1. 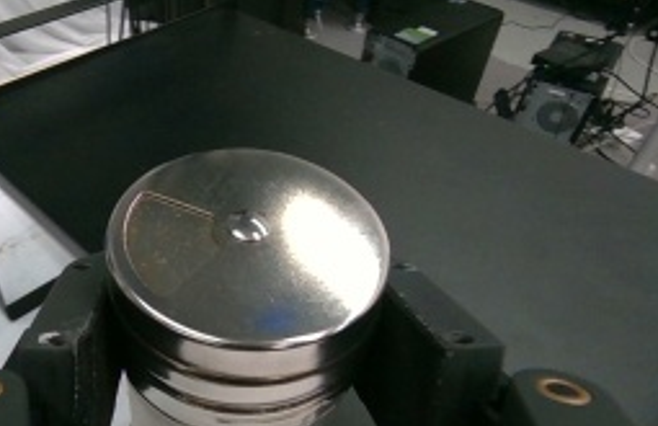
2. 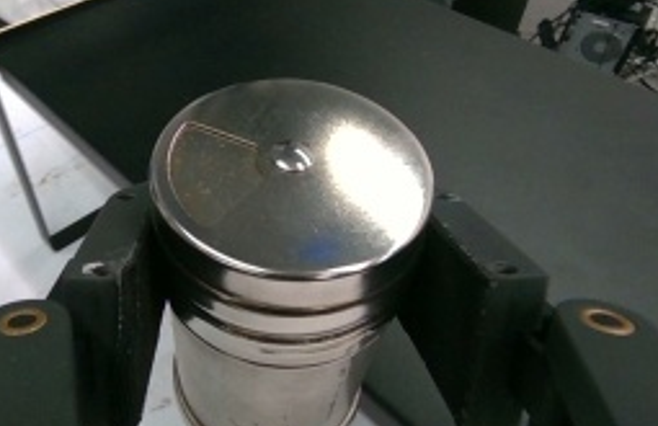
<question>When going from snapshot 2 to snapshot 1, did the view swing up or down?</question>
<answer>Up</answer>
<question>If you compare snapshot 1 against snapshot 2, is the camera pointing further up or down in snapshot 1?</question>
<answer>Up</answer>
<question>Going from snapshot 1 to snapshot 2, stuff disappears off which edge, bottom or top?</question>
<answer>Top</answer>
